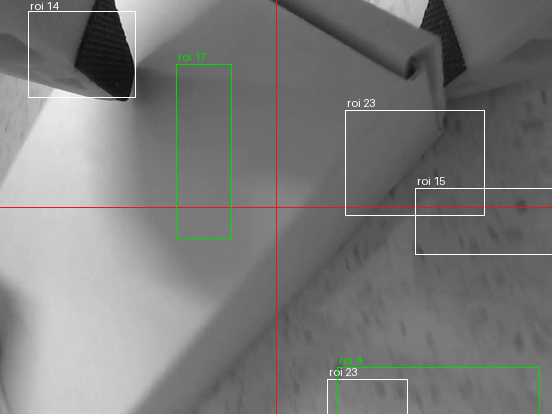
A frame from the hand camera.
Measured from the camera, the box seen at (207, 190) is 8.4 centimeters away.
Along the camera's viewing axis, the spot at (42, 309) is 11.5 centimeters out.
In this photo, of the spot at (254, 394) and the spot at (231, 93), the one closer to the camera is the spot at (231, 93).
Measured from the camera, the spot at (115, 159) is 10.3 centimeters away.
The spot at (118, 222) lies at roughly 9.9 centimeters from the camera.
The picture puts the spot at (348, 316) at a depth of 9.8 centimeters.
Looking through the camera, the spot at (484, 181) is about 8.5 centimeters away.
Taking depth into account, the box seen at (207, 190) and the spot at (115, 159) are 3.9 centimeters apart.
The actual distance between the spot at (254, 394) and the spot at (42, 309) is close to 7.9 centimeters.
